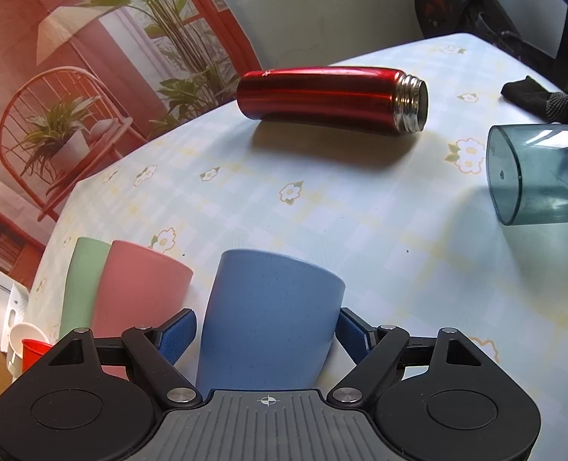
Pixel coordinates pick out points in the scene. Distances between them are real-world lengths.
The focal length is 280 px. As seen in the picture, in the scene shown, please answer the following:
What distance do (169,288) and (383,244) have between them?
0.501ft

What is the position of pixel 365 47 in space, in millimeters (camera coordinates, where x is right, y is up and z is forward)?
(401, 883, 1102)

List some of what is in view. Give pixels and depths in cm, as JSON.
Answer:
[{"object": "pink cup", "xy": [142, 284], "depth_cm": 17.2}]

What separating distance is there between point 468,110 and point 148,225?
37.3cm

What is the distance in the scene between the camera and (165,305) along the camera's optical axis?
0.18 m

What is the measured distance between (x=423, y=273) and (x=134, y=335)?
0.16m

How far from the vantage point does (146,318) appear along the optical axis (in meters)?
0.17

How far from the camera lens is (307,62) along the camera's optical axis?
115.8 centimetres

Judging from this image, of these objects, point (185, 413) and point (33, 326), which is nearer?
point (185, 413)

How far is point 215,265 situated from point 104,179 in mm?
373

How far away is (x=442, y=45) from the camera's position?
31.0 cm

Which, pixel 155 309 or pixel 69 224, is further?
pixel 69 224

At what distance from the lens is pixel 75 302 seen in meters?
0.19

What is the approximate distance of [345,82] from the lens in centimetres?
22.0

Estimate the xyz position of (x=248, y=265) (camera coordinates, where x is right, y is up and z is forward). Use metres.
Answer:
(-0.014, -0.014, 0.113)

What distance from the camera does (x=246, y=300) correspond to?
0.11 m

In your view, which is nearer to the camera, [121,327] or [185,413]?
[185,413]

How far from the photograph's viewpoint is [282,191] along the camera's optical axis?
248 millimetres
